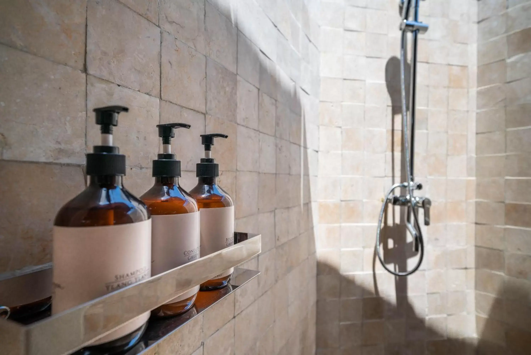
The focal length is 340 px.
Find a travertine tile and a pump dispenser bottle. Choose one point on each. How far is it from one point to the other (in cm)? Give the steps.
Travertine tile: at (129, 122), depth ≈ 44.7 cm
Pump dispenser bottle: at (172, 221), depth ≈ 37.7 cm
Gap across the image ≈ 14.0 cm
Depth gap = 44.7 - 37.7 = 7.0 cm
Distance = sqrt(gap across the image^2 + depth gap^2) = sqrt(14.0^2 + 7.0^2) = 15.7 cm
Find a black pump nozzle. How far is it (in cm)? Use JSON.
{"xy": [106, 149], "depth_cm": 31.2}
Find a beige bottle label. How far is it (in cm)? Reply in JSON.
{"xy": [100, 265], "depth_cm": 29.0}
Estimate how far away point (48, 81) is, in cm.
36.3
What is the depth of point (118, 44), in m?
0.433
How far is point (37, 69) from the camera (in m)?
0.354
